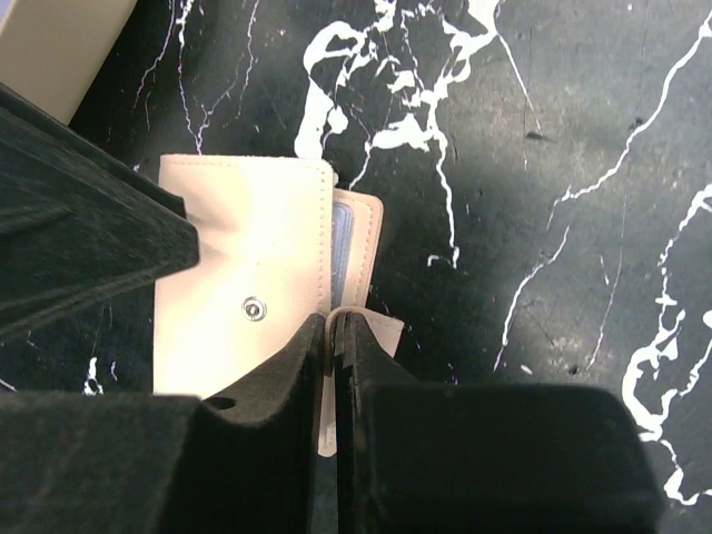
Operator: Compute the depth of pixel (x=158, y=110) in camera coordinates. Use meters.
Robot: Close to 0.169 meters.
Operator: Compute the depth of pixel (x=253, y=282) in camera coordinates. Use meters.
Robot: Close to 0.154 meters.
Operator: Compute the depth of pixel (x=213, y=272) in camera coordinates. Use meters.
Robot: Close to 0.156 meters.
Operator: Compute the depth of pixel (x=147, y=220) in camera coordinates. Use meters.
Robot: Close to 0.108 meters.
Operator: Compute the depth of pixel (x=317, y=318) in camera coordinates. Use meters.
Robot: Close to 0.133 meters.
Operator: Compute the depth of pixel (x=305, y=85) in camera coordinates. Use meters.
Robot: Close to 0.151 meters.
